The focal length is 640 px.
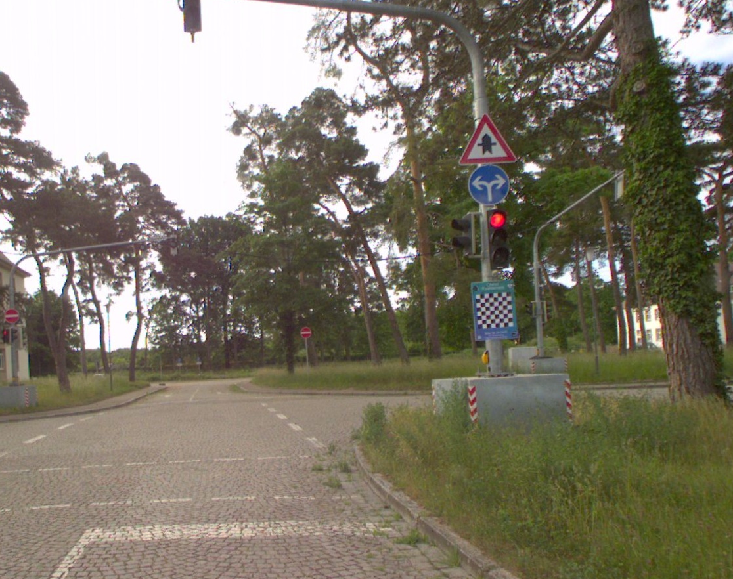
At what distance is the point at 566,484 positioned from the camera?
564cm

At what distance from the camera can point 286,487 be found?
7.52m

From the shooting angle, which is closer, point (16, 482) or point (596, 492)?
point (596, 492)

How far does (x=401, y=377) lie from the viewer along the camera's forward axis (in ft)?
102

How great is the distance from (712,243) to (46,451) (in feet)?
38.8

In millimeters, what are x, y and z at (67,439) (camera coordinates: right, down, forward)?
(-6789, 3312, 13149)

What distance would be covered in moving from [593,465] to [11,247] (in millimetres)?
25246

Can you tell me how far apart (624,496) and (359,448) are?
5339 mm

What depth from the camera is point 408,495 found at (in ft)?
22.0

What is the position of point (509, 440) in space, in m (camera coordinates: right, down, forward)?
(1.38, 1.54, 6.95)

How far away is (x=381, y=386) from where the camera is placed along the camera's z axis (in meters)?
30.7

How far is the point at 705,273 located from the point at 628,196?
1613 mm

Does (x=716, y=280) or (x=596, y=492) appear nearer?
(x=596, y=492)

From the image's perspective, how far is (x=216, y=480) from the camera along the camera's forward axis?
797 centimetres

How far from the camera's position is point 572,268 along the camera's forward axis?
267 ft

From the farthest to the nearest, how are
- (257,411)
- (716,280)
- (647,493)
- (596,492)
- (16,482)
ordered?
(257,411) → (716,280) → (16,482) → (647,493) → (596,492)

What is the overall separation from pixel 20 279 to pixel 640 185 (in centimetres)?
6098

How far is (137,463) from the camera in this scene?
9.46 m

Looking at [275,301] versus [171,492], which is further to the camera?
[275,301]

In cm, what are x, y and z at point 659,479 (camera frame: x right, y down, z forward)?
(237, 161, 601)

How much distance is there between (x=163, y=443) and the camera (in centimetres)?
1180

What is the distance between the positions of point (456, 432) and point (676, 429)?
126 inches

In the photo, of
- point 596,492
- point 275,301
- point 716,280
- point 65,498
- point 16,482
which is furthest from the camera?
point 275,301
